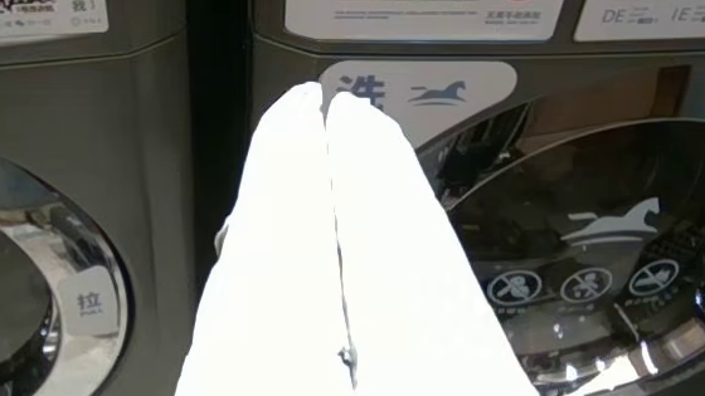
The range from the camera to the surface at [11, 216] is 676 mm.
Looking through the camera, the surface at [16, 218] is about 677 mm away.
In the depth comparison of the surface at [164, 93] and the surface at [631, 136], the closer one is the surface at [164, 93].
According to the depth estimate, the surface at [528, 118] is 685 mm from the camera.
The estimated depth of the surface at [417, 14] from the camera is 584 mm.
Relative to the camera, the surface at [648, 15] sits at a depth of 613 mm.
